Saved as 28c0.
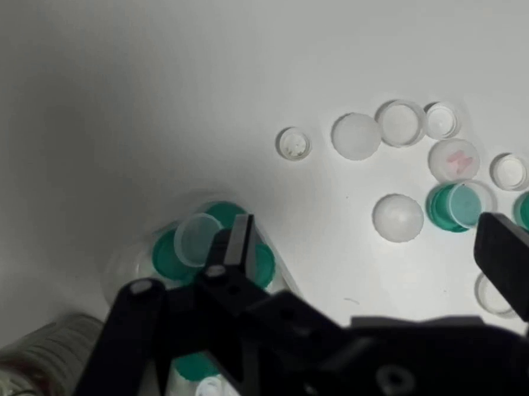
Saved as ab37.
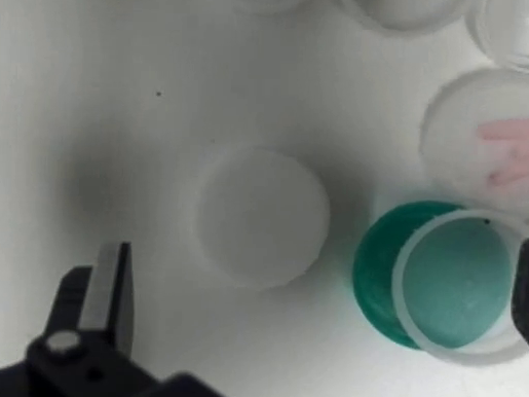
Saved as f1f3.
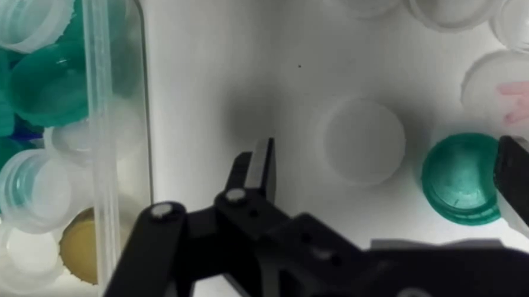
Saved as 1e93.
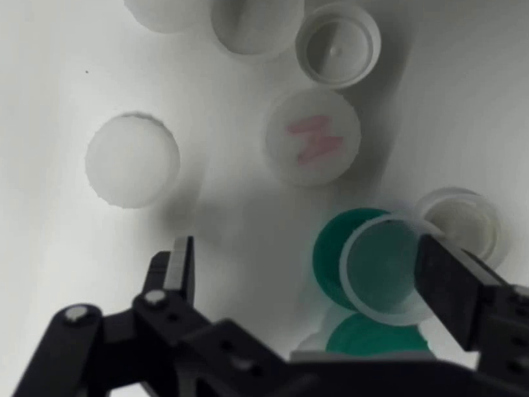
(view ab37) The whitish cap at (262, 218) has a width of 1.5 inches.
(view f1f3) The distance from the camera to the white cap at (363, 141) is 7.3 inches.
